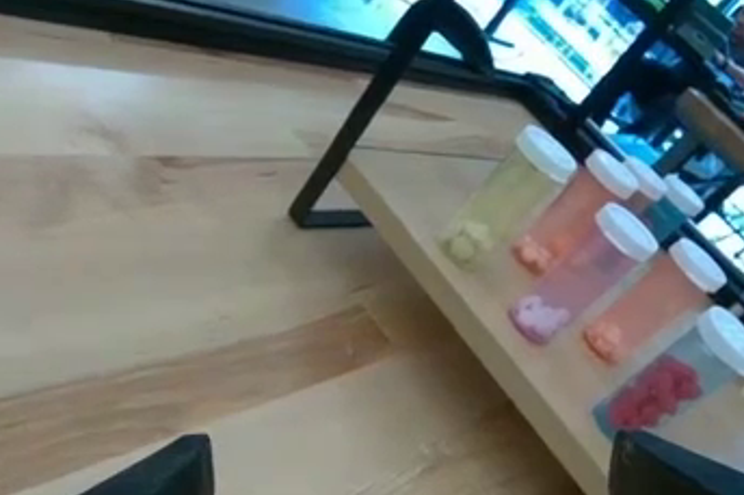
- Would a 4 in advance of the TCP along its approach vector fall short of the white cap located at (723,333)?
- yep
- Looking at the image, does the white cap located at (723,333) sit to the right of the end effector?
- yep
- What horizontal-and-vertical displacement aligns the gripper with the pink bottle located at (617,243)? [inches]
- 3.6 in right and 0.0 in up
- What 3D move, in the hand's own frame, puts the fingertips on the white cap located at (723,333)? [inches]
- 4.9 in right, 1.1 in down and 5.6 in forward
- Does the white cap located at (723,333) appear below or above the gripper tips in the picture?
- above
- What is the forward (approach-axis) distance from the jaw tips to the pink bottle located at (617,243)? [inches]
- 6.6 in
